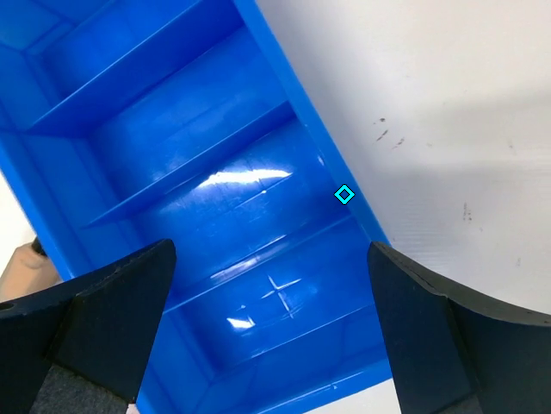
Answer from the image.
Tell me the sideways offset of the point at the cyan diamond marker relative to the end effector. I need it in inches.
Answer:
1.6 inches right to line up with the point at the cyan diamond marker.
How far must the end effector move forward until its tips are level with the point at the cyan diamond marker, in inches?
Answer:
Around 1.7 inches to go.
